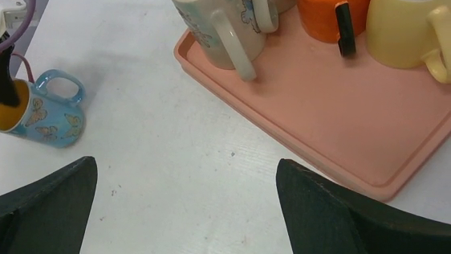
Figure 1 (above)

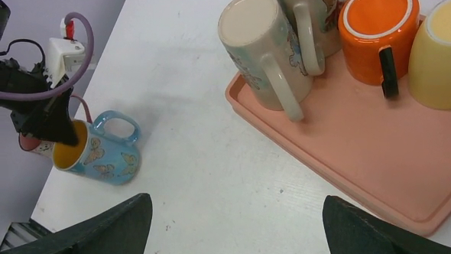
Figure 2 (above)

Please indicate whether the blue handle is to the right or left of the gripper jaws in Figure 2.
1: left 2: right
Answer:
1
